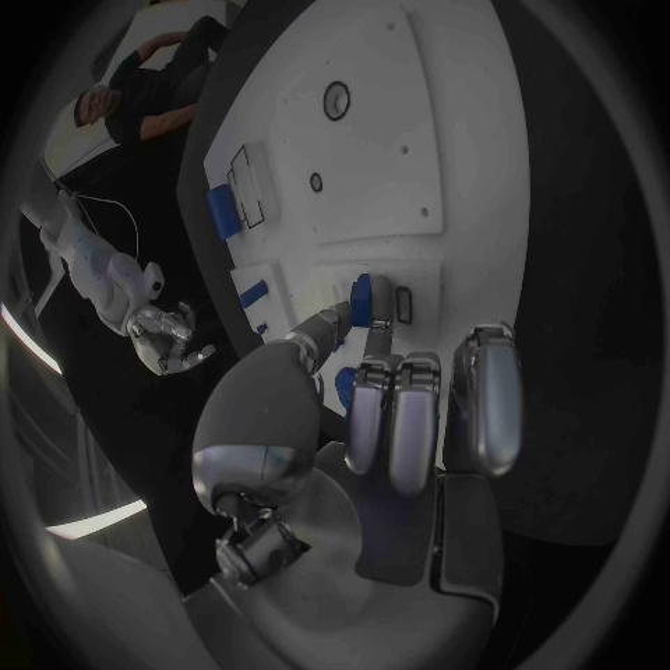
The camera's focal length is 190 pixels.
depth of the spot at pixel (250, 244) = 24.1 cm
depth of the spot at pixel (359, 346) = 19.4 cm
depth of the spot at pixel (339, 130) = 9.6 cm
depth of the spot at pixel (451, 159) = 7.5 cm
depth of the spot at pixel (207, 148) = 21.5 cm
depth of the spot at pixel (349, 237) = 13.3 cm
distance camera to the spot at pixel (317, 232) = 15.0 cm
